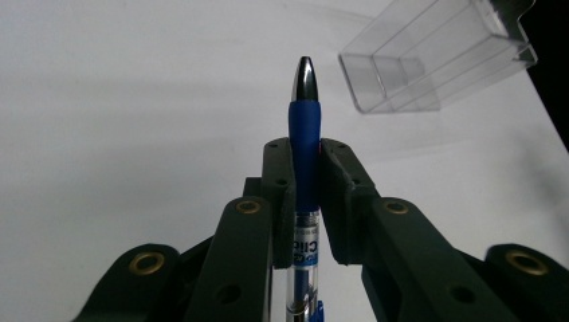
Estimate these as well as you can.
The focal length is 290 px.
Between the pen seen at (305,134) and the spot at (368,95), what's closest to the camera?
pen seen at (305,134)
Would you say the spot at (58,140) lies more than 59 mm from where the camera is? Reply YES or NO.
YES
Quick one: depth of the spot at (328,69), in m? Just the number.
0.240
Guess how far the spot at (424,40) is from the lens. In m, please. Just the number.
0.188
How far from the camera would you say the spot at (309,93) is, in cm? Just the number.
9.8
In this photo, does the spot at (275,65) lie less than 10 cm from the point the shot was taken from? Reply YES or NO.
NO
